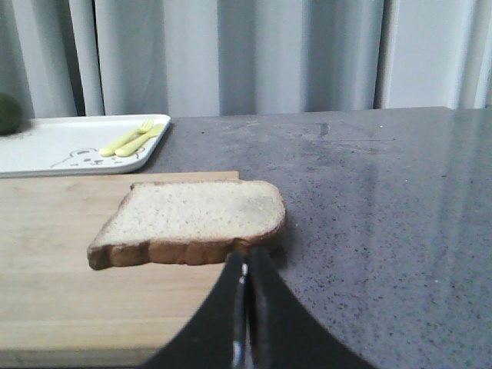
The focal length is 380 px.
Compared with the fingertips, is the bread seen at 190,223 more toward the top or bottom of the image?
Top.
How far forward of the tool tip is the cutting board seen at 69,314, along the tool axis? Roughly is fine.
3 in.
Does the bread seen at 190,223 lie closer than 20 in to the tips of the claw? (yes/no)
Yes.
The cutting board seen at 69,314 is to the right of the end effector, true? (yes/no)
No.
